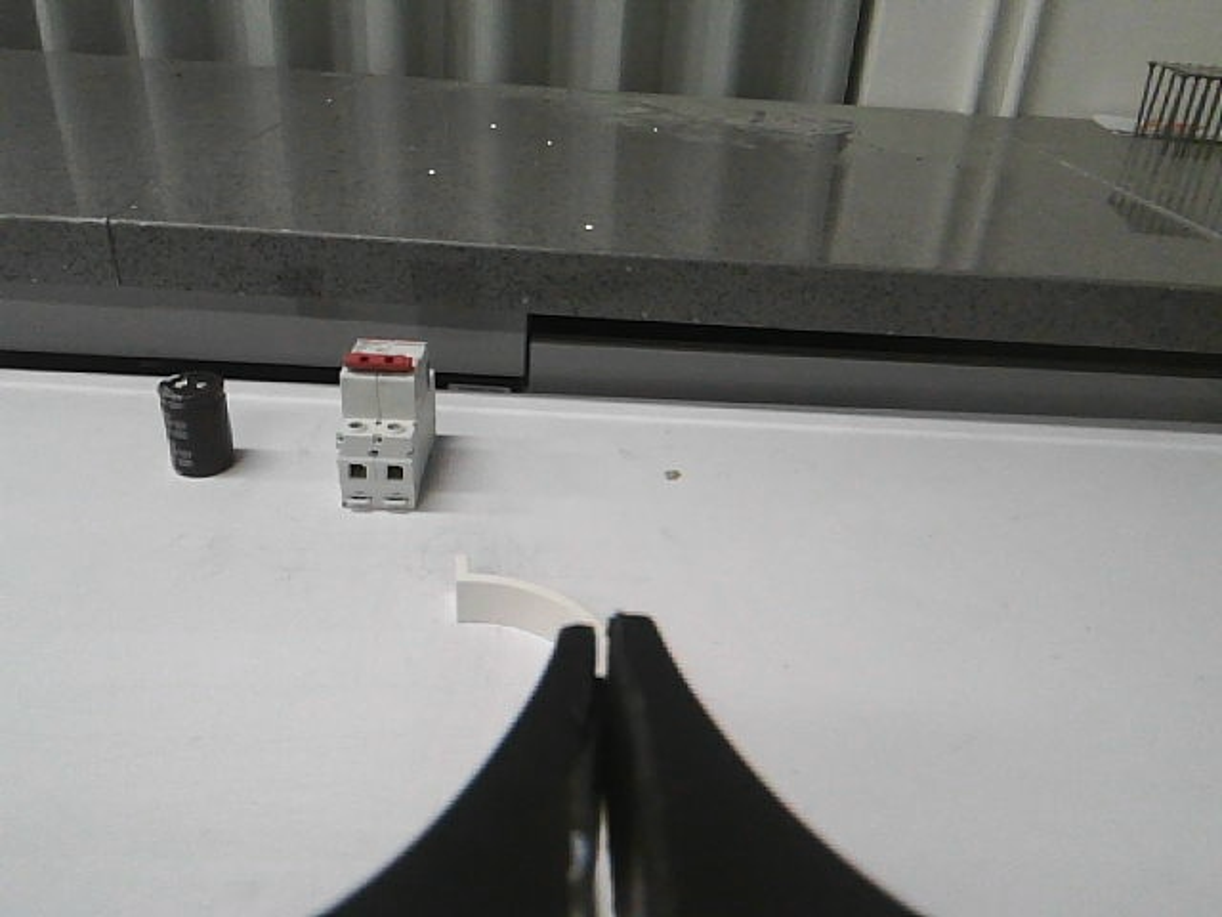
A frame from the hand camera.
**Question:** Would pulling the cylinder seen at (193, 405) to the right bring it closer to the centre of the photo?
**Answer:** yes

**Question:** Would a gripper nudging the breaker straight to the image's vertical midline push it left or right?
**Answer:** right

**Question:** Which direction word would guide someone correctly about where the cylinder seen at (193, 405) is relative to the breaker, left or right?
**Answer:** left

